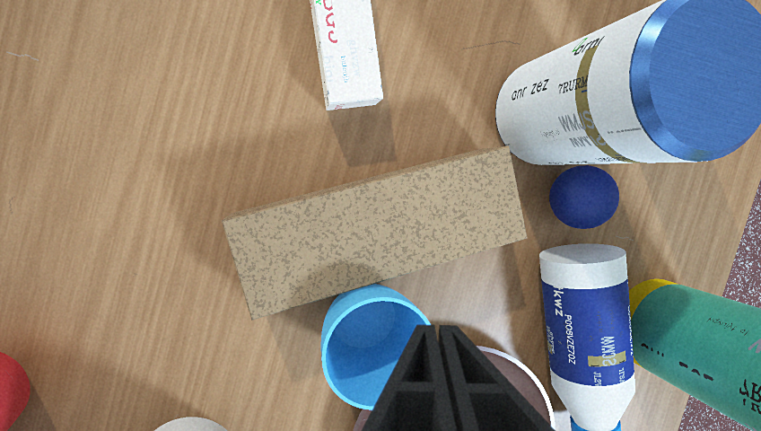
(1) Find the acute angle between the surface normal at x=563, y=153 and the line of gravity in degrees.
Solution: About 90°.
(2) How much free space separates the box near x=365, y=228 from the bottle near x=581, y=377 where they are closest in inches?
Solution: About 1.1in.
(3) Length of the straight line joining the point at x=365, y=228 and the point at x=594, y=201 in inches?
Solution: About 5.3in.
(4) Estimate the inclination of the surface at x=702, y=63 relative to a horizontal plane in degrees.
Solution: About 0°.
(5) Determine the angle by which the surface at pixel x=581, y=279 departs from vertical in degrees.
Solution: About 53°.
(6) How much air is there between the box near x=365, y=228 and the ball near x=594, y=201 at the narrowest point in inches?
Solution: About 1.3in.
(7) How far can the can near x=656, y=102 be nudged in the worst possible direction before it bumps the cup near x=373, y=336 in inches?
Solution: About 4.4in.
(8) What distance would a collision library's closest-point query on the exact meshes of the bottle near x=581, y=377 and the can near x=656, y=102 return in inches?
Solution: About 2.2in.
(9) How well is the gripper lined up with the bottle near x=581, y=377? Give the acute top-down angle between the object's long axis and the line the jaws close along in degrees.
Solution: About 81°.
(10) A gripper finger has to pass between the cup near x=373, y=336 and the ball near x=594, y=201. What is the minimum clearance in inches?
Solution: About 4.3in.
